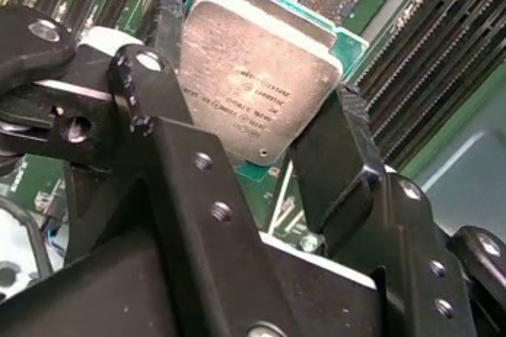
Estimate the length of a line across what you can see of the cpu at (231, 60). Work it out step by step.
Real span ≈ 3.9 cm
Edge pixels: (183, 33), (317, 110)
Span in pixels = √((317 - 183)² + (110 - 33)²) = 155 px
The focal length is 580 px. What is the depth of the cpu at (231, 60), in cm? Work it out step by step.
Distance = focal length · real span / span in pixels = 580 · 3.9 / 155 = 14.6 cm
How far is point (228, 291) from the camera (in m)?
0.066
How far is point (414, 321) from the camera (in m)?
0.080
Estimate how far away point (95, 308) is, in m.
0.064
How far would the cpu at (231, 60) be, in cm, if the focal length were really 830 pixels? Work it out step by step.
Distance = focal length · real span / span in pixels = 830 · 3.9 / 155 = 20.9 cm
